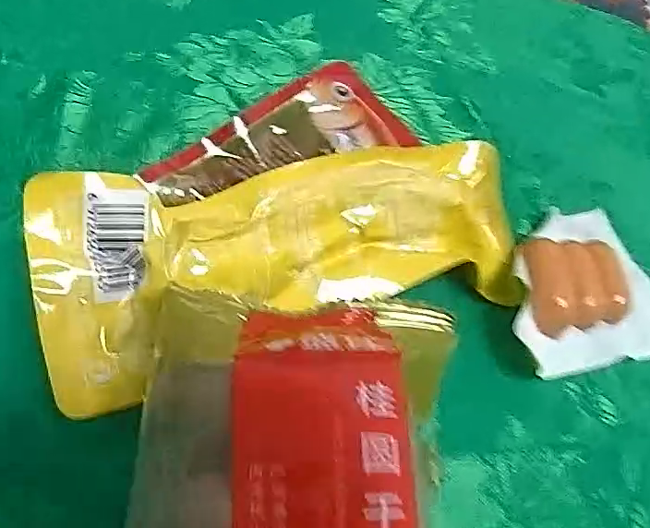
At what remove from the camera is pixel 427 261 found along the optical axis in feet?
0.60

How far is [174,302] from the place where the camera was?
125 mm

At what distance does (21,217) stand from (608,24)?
462 millimetres

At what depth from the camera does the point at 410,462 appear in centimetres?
9.6

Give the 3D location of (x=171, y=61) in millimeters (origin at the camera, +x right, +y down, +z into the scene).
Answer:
(-69, -98, 250)

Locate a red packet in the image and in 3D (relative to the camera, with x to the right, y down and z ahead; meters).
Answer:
(321, 118), at (-0.001, -0.054, 0.205)

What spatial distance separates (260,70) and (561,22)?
262 mm

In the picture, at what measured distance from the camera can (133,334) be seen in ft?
0.46

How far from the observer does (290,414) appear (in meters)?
0.10

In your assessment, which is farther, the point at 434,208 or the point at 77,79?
the point at 77,79

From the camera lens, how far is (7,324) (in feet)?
0.52

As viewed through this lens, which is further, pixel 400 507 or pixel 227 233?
pixel 227 233

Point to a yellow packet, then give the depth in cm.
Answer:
[275, 234], 16.3 cm

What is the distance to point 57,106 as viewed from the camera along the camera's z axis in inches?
8.67

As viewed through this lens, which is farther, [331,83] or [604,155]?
[604,155]

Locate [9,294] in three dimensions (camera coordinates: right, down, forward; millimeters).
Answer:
(-101, 6, 163)

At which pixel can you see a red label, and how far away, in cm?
(325, 468), 9.4 cm

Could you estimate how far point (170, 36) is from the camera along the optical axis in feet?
0.86

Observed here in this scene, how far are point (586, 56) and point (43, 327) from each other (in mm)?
374

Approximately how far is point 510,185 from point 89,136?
0.17 m
